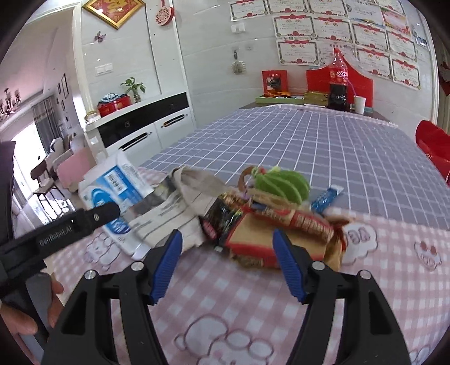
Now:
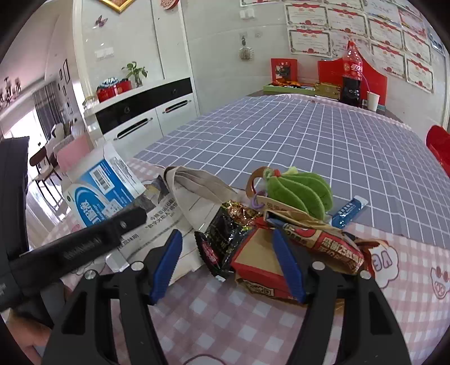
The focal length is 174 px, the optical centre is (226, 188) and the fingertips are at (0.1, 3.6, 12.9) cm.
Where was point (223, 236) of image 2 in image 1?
[220, 219]
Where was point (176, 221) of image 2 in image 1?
[182, 211]
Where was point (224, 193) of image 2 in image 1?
[220, 188]
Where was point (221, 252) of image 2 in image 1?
[219, 231]
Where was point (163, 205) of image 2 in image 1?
[171, 199]
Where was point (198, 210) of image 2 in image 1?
[200, 201]
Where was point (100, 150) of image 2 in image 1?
[112, 158]
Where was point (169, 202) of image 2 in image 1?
[176, 197]
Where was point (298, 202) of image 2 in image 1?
[279, 193]
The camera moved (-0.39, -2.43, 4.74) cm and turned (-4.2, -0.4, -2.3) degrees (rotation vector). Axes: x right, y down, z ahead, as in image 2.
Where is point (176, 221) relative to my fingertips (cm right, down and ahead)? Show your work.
In image 1: (182, 211)
Lens distortion: small
Without the rotation = (182, 211) rotated by (4.2, 0.4, 2.3) degrees = (183, 196)
Shift in y = 196 − 221 = -25 px
Pixels from centre = 196 − 188 = 8 px
Depth = (focal length × move down − pixels from centre × move ahead) / shift = (174 × (-2.43) − 8 × 4.74) / (-25) = (-422.82 − 37.92) / (-25) = -460.74 / (-25) = 18.4 cm
Right of the camera ≈ -5.5 cm
Down from the camera ≈ 3.7 cm
From the fingertips = (right, down, depth) − fingertips = (-5.5, 3.7, 18.4) − (0.1, 3.6, 12.9) = (-5.6, 0.1, 5.5) cm
Between the fingers? no
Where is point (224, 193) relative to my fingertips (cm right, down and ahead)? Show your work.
In image 1: (220, 188)
Lens distortion: small
Without the rotation = (220, 188) rotated by (4.2, 0.4, 2.3) degrees = (221, 175)
Shift in y = 175 − 193 = -18 px
Pixels from centre = 175 − 188 = -13 px
Depth = (focal length × move down − pixels from centre × move ahead) / shift = (174 × (-2.43) − (-13) × 4.74) / (-18) = (-422.82 − (-61.62)) / (-18) = -361.2 / (-18) = 20.1 cm
Right of the camera = (x − centre x) × depth / focal length = (224 − 226) × 20.1 / 174 = -0.2 cm
Down from the camera = (y − centre y) × depth / focal length = (193 − 188) × 20.1 / 174 = 0.6 cm
From the fingertips = (right, down, depth) − fingertips = (-0.2, 0.6, 20.1) − (0.1, 3.6, 12.9) = (-0.3, -3.0, 7.2) cm
Between the fingers? no
